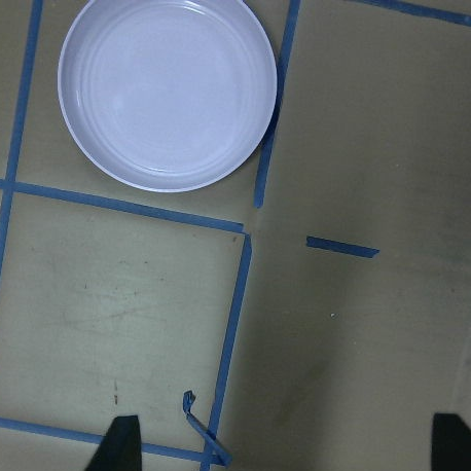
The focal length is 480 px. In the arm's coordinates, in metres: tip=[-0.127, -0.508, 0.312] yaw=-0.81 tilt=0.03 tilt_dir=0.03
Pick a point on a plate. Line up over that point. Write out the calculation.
Plate: at (168, 81)
Spot straight below the gripper: (257, 279)
Error right in the image ≈ -0.083 m
Error up in the image ≈ 0.192 m
Image right, in the arm's axes = (cos(yaw), sin(yaw)) = (cos(-0.81), sin(-0.81)) = (0.689, -0.724)
Image up, in the arm's axes = (-sin(yaw), cos(yaw)) = (0.724, 0.689)
Move = error right × image right + error up × image up = -0.083 × (0.689, -0.724) + 0.192 × (0.724, 0.689) = (0.082, 0.192) m
New position = tip + move = (-0.127, -0.508) + (0.082, 0.192) = (-0.045, -0.316) m
Length of the move = √(0.082² + 0.192²) = 0.209 m
Lined up to begin with (within 0.02 m)? 0.209 ≥ 0.02, so no
